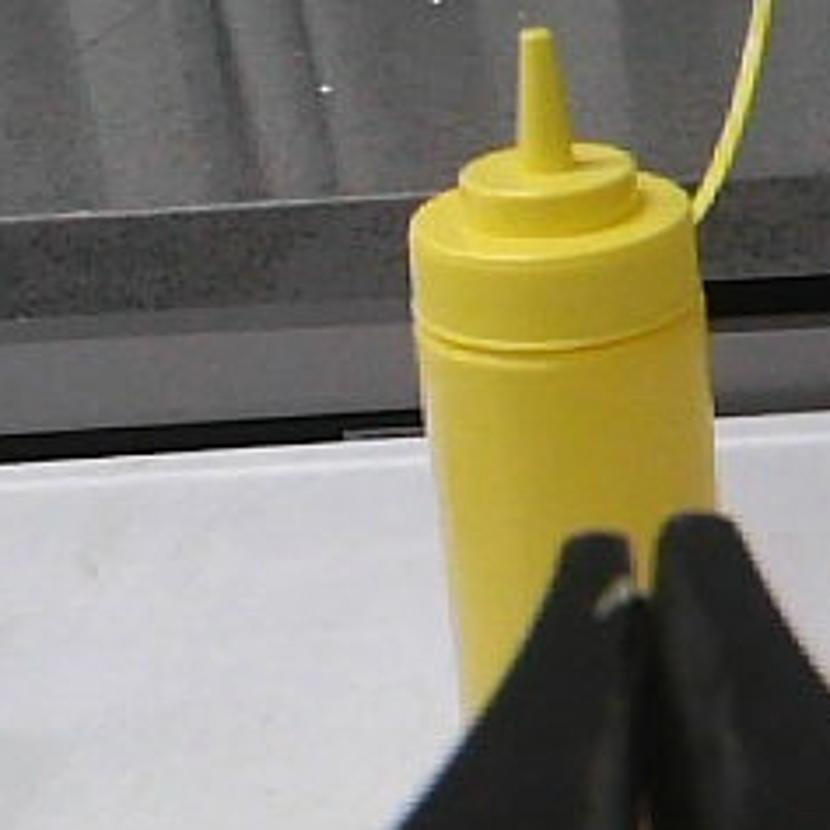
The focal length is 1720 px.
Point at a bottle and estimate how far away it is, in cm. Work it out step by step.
Pixel: (555, 267)
Endpoints: (416, 282), (706, 331)
Apparent span = √((706 - 416)² + (331 - 282)²) = 294 px
Real span ≈ 6.3 cm
Distance = focal length × real span / apparent span = 1720 × 6.3 / 294 = 36.9 cm
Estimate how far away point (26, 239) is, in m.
0.630
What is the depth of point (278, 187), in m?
0.651
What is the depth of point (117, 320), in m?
0.657
